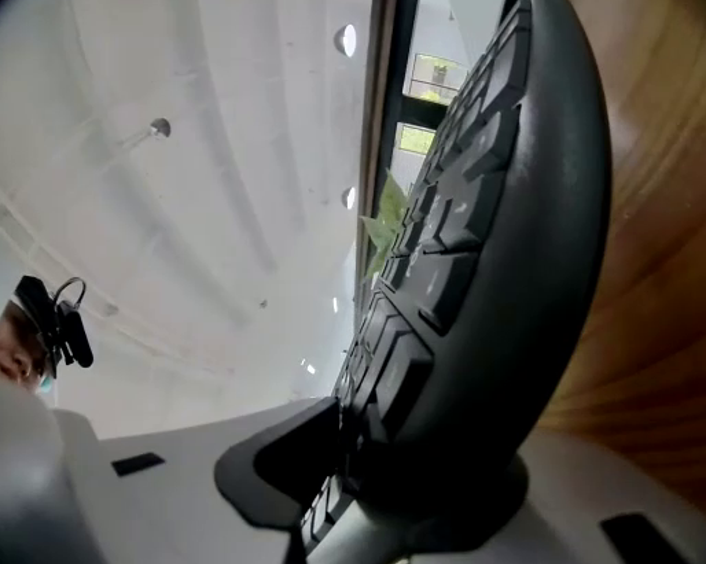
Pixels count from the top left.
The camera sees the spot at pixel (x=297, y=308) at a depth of 494.7 centimetres.
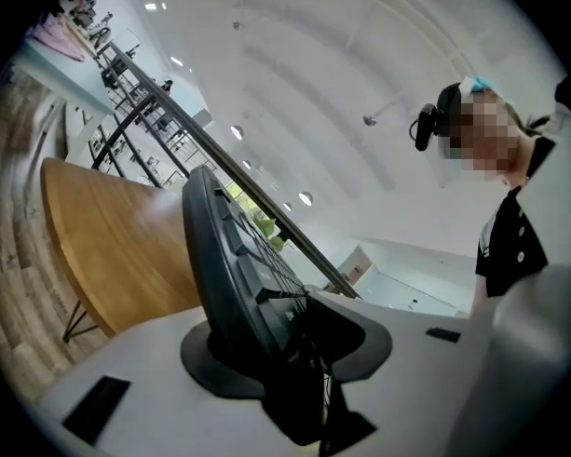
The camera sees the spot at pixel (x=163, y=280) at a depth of 17.7 centimetres.
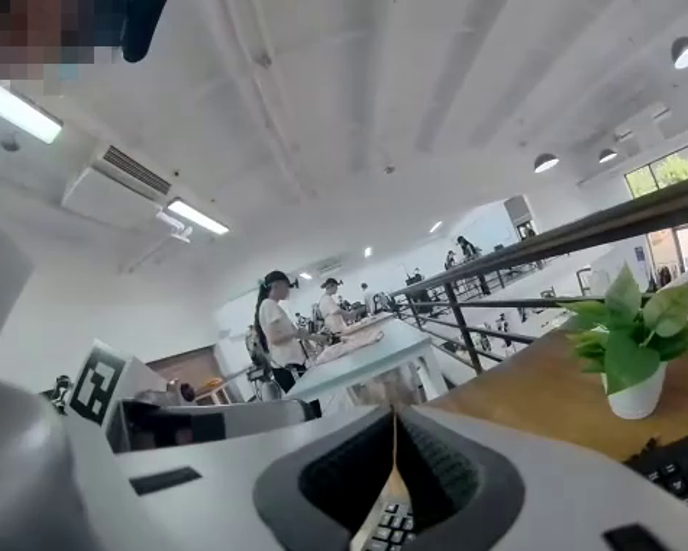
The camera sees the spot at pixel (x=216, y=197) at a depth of 364.4 centimetres.
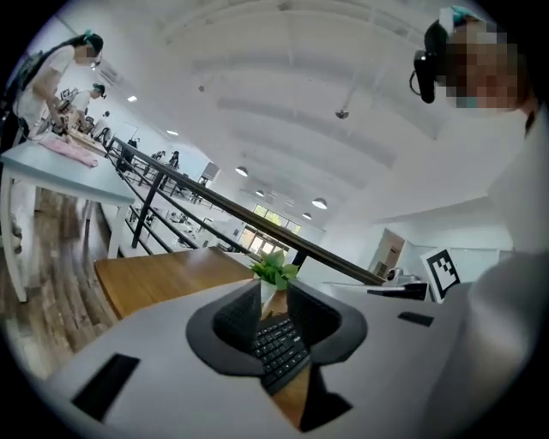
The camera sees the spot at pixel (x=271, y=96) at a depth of 256.5 centimetres.
